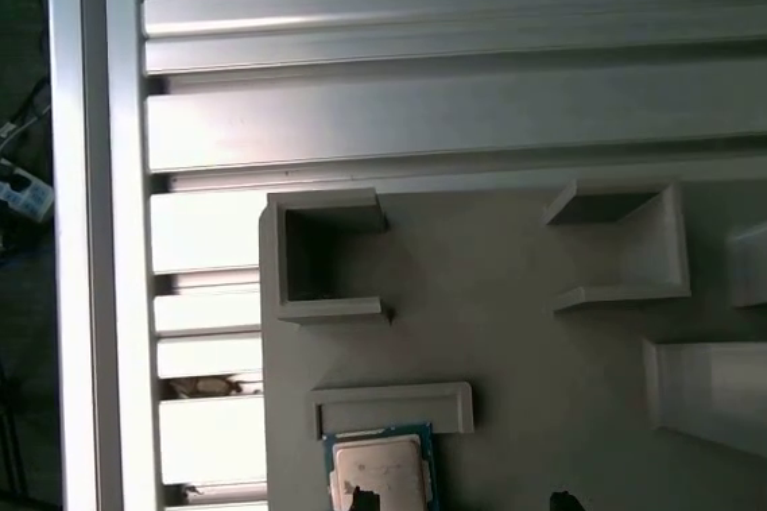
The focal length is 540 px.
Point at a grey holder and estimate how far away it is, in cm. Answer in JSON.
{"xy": [642, 212], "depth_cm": 17.8}
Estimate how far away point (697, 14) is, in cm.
21.3
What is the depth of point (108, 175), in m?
0.207
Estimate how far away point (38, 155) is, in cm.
104.2
